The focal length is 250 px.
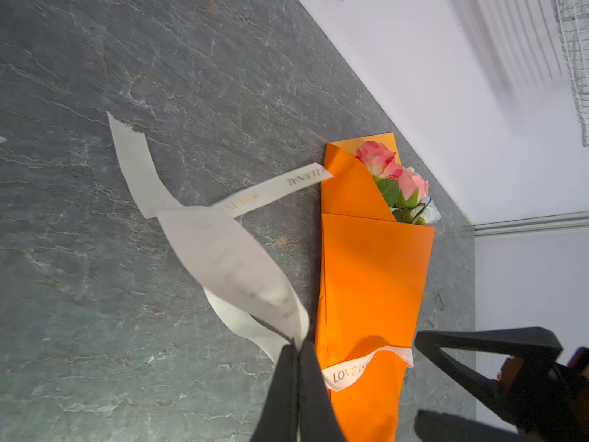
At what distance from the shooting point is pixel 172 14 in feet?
0.876

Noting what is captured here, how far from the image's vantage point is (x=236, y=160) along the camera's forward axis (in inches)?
11.52

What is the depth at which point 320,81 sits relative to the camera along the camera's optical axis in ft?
1.355

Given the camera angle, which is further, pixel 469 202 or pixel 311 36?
pixel 469 202

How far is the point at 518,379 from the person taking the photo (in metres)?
0.167

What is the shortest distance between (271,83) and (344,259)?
24.9 cm

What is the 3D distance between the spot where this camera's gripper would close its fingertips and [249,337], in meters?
0.190

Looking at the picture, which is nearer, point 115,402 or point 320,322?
point 115,402

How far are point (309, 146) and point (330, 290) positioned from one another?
0.651ft

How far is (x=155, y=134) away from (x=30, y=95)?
0.282 feet

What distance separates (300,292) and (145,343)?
0.177m

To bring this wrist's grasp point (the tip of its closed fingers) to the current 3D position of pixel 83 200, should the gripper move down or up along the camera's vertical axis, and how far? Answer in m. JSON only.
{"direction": "up", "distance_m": 0.065}

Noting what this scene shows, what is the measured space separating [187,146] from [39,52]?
0.123 meters

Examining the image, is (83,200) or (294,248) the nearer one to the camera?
(83,200)

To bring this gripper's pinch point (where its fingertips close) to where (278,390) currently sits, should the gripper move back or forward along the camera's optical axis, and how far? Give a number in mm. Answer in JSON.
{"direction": "back", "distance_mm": 24}

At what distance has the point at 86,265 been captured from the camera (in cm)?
19.6

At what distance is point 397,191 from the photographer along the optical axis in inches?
15.91

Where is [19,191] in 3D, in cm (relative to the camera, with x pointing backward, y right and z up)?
(-17.7, -19.9, 2.0)

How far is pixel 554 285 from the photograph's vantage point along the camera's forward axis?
661mm

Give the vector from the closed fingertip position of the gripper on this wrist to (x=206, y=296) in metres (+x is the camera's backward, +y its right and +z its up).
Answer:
(-0.155, -0.087, -0.021)

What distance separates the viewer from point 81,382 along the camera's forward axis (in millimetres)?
185

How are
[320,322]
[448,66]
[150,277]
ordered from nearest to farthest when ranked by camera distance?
[150,277], [320,322], [448,66]

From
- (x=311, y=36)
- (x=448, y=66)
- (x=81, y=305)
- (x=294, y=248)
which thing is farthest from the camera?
(x=448, y=66)

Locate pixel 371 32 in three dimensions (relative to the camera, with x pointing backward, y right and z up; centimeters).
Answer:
(-44.2, 13.7, 31.6)

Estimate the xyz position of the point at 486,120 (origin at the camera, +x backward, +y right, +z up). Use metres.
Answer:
(-0.531, 0.409, 0.200)

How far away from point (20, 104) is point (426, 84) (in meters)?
0.589

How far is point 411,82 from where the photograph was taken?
499mm
